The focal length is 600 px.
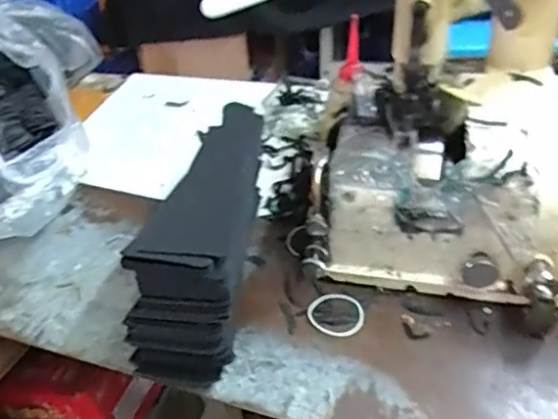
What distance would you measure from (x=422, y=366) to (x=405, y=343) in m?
0.03

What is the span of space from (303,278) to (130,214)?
0.818 feet

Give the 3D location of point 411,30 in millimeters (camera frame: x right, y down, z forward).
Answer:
(122, -165, 559)

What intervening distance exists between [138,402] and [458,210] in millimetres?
734

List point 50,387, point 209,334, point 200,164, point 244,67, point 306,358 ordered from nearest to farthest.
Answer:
1. point 209,334
2. point 306,358
3. point 200,164
4. point 50,387
5. point 244,67

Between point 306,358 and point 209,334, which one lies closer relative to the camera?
point 209,334

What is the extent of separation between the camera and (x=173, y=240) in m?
0.55

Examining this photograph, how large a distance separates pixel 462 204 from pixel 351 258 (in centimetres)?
13.4

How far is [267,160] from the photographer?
84.7 cm

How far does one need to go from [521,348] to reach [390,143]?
234 millimetres

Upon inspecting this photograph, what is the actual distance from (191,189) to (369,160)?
18.1 centimetres

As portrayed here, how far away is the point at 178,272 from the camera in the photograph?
518mm

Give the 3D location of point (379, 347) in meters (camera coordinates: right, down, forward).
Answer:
(0.097, 0.133, 0.586)

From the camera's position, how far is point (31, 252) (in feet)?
2.34

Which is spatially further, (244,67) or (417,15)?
(244,67)

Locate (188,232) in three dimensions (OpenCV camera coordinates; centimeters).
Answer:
(-8.3, 2.1, 54.9)

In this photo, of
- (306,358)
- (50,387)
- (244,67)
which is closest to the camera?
(306,358)

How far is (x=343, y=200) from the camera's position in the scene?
0.61 m

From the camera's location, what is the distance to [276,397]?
546 mm

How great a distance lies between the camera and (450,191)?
23.01 inches

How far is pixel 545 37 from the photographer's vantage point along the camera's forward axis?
70.6 cm

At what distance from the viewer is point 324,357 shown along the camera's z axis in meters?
0.58

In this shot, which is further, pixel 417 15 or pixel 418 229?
pixel 418 229
